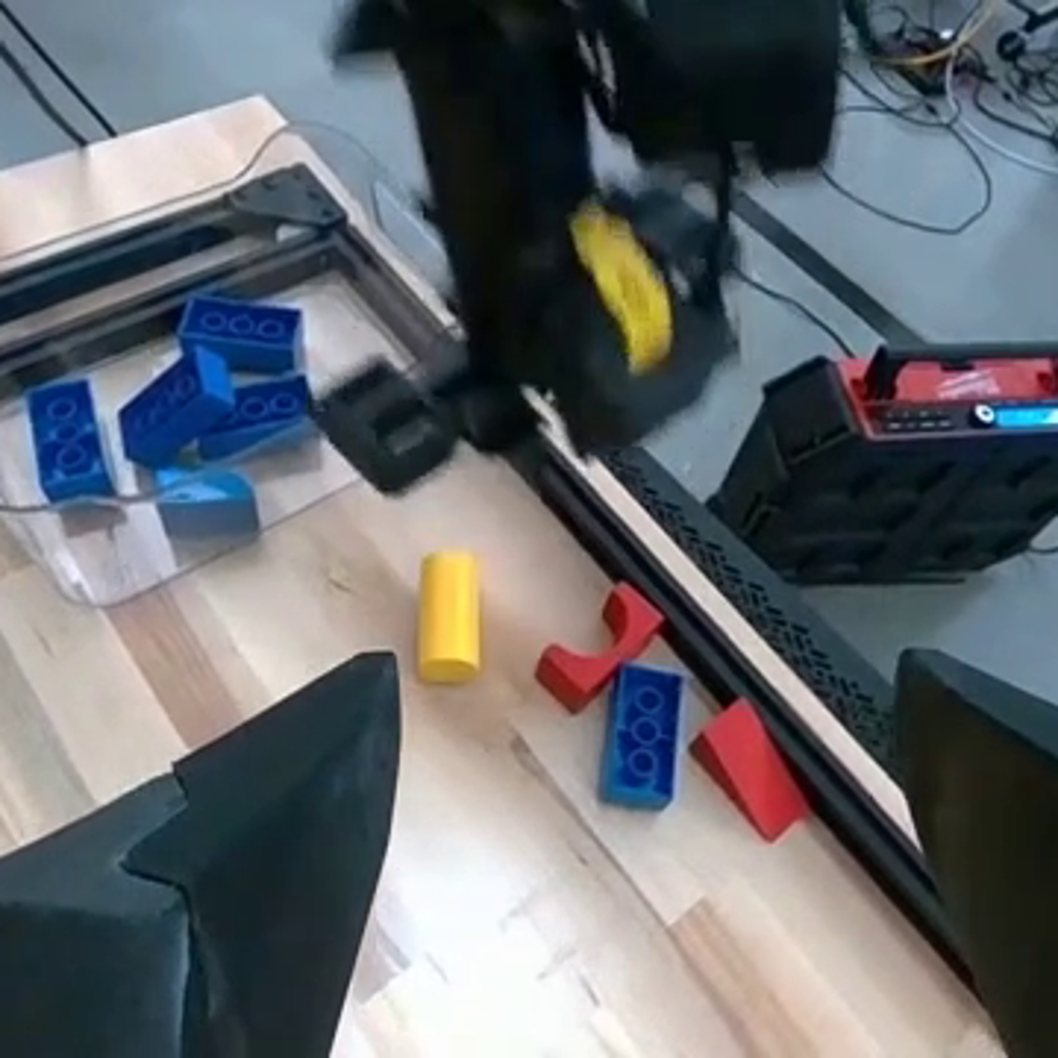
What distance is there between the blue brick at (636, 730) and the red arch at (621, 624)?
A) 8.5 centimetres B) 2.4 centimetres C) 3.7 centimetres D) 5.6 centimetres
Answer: D)
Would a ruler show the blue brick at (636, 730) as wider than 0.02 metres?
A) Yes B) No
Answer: A)
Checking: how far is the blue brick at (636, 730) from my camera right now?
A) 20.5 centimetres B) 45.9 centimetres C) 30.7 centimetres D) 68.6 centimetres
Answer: B)
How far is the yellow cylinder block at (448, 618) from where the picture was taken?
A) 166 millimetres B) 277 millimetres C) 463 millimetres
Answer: C)
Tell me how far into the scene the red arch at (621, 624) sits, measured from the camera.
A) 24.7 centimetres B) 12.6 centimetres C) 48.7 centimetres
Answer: C)
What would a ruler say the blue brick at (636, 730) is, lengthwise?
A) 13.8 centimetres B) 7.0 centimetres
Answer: B)
